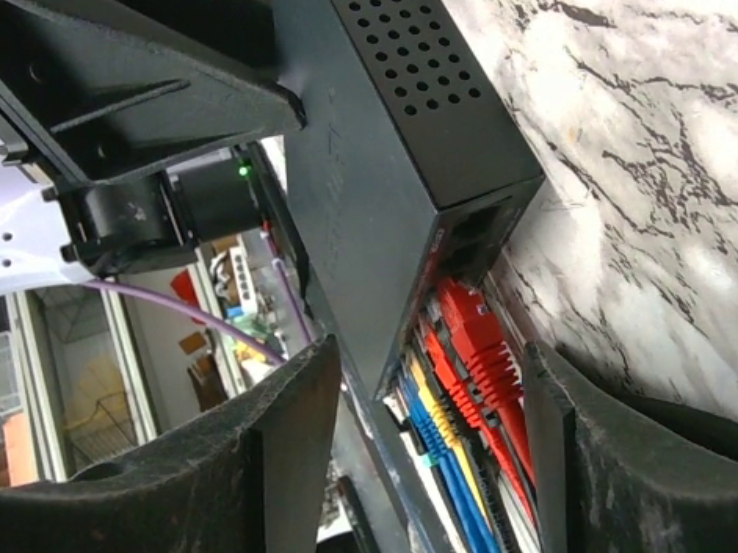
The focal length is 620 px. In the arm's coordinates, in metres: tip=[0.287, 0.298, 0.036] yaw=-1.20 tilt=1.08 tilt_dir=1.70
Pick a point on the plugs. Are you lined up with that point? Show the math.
Plugs: pixel (473, 331)
Where the gripper would land, going straight down: (462, 340)
Offset right in the image: about 0.001 m
Offset up in the image: about 0.004 m
Image right, in the arm's axes = (cos(yaw), sin(yaw)) = (cos(-1.20), sin(-1.20)) = (0.362, -0.932)
Image up, in the arm's axes = (-sin(yaw), cos(yaw)) = (0.932, 0.362)
Move = offset right * image right + offset up * image up = 0.001 * (0.362, -0.932) + 0.004 * (0.932, 0.362) = (0.004, 0.001) m
New position = tip + move = (0.287, 0.298) + (0.004, 0.001) = (0.291, 0.299) m
Length of the move = sqrt(0.004^2 + 0.001^2) = 0.004 m
Lined up (within 0.02 m)? 0.004 < 0.02, so yes
